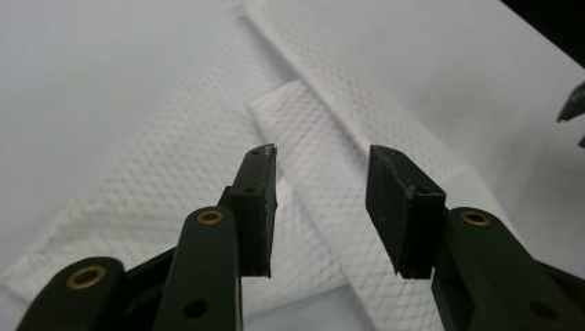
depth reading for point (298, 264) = 17 centimetres
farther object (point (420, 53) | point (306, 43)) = point (420, 53)
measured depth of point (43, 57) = 18 centimetres
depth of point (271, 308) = 16 centimetres
